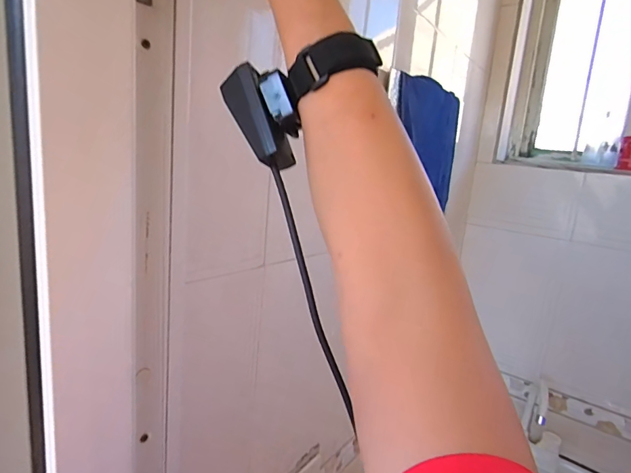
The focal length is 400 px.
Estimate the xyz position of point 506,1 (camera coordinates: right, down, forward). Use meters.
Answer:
(0.543, -0.666, 1.098)

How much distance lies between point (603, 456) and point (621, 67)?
1113 millimetres

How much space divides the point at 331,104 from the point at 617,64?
1.231 meters

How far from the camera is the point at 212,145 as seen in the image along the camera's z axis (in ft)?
1.340

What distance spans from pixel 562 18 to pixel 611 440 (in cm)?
136.6

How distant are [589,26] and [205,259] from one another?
1.483m

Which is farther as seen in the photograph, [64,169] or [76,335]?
[76,335]

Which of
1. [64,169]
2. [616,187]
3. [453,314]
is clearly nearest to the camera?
[453,314]

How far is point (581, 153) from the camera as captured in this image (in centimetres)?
108.7

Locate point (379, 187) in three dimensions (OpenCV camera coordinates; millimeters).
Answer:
(37, -28, 225)

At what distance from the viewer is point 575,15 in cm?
129.6

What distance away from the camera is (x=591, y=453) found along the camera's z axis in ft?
3.768

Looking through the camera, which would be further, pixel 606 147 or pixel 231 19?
pixel 606 147

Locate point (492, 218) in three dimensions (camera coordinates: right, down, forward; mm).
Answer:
(561, -56, 1226)

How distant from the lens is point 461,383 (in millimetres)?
190

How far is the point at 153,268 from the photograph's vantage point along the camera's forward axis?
0.388m

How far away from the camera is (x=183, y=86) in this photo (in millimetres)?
360

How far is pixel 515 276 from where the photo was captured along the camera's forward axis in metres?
1.209

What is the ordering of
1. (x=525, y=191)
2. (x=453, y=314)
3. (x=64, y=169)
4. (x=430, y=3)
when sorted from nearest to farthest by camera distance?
(x=453, y=314) → (x=64, y=169) → (x=525, y=191) → (x=430, y=3)

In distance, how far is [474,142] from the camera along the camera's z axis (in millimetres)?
1199

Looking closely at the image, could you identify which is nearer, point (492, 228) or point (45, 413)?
point (45, 413)

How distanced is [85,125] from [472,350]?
26.6cm

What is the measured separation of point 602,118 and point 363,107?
3.846 feet
